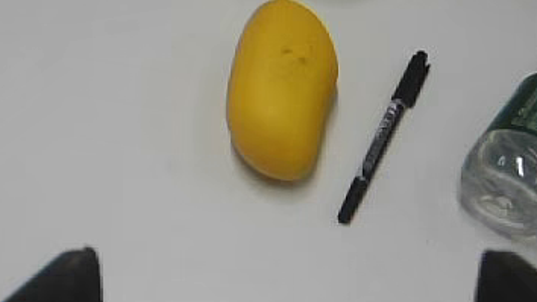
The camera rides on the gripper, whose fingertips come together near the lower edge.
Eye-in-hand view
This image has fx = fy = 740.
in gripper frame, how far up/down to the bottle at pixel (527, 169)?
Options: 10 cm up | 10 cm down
10 cm down
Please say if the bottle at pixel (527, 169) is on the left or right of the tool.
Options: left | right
right
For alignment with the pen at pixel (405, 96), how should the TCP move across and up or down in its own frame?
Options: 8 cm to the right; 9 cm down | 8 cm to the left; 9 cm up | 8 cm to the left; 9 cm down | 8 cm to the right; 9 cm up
8 cm to the right; 9 cm down
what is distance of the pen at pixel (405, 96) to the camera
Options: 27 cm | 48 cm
48 cm
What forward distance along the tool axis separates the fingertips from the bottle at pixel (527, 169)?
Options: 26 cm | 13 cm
26 cm
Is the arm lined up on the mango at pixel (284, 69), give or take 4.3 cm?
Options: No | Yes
No
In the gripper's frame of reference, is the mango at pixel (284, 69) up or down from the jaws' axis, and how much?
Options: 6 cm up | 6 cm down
6 cm down
